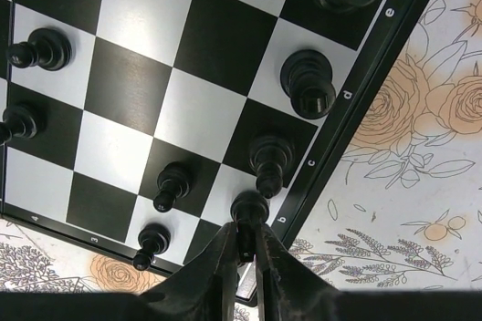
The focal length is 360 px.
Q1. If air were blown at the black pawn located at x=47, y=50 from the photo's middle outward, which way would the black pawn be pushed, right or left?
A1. left

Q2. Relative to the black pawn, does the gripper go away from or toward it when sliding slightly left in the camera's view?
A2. toward

